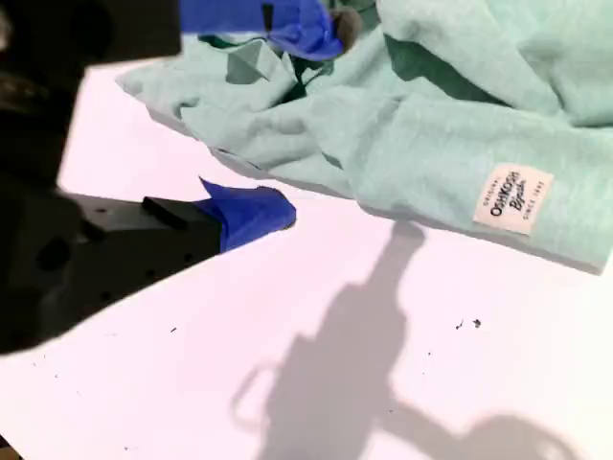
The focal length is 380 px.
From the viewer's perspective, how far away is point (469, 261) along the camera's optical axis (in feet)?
0.45

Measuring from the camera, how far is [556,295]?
4.79 inches

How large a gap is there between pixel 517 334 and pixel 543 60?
9.3 centimetres

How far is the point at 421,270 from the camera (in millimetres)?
148

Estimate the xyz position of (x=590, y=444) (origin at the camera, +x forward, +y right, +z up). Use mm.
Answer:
(114, 85, -63)

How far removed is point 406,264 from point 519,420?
2.55 inches

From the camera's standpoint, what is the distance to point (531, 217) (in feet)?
0.41

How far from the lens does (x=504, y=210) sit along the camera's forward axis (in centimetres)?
12.8

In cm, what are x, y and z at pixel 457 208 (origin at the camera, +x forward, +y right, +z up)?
(13.7, 5.4, 1.0)

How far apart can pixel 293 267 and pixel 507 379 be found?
0.10m

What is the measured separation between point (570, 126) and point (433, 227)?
0.06 m

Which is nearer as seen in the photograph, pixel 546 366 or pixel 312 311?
pixel 546 366

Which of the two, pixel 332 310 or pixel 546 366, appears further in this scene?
pixel 332 310

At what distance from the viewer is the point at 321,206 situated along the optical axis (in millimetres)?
178

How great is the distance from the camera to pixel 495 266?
133 millimetres

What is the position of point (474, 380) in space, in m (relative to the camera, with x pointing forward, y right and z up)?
(0.135, 0.059, -0.052)

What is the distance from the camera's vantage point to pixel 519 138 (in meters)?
0.13

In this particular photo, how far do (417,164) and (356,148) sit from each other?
2.6 cm

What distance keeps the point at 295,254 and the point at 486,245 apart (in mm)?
86

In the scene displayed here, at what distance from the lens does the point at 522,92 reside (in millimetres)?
129
